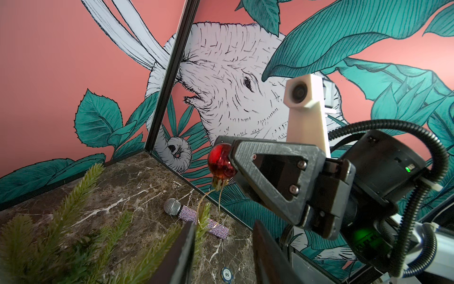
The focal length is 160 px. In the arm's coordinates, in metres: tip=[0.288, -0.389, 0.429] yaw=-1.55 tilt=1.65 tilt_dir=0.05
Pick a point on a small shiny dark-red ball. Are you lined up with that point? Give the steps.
Small shiny dark-red ball: at (221, 162)
Going straight down, the gripper lands: below the picture
Offset right in the picture ≈ -0.010 m
Offset up in the picture ≈ 0.031 m
Picture right, in the arm's axes = (cos(yaw), sin(yaw)) = (cos(-1.55), sin(-1.55)) = (0.021, -1.000)
Picture up, in the arm's axes = (-sin(yaw), cos(yaw)) = (1.000, 0.021)
Move = offset right × picture right + offset up × picture up = -0.010 × (0.021, -1.000) + 0.031 × (1.000, 0.021) = (0.031, 0.011) m
New position = tip + move = (0.288, -0.389) + (0.031, 0.011) = (0.319, -0.378) m
Distance to move = √(0.031² + 0.011²) = 0.033 m
Lined up (within 0.02 m)? 0.033 ≥ 0.02, so no
